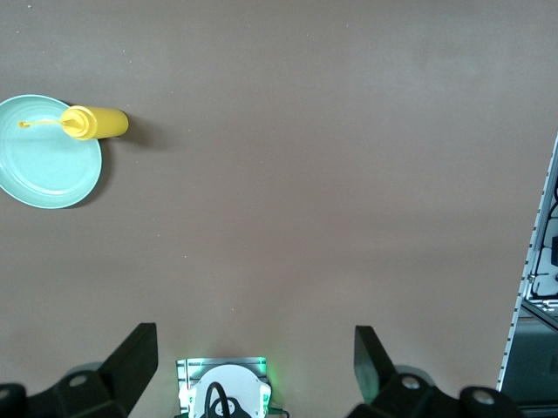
How far does pixel (40, 138) lie from the point of view of this shot (metres)? Round it. Just the number.
Answer:
0.60
Distance between pixel (493, 179) and pixel (441, 186) please
[metres] Round it. Just the number.
Answer:
0.11
What depth does the camera see pixel (247, 219) at (metres)? Round it. Just the number.
Answer:
0.67
Find the distance between pixel (441, 186) and the camera. [metres] Round it. Just the number.
Answer:
0.68
Estimate depth: pixel (423, 246). [metres] Round it. Just the number.
Answer:
0.71
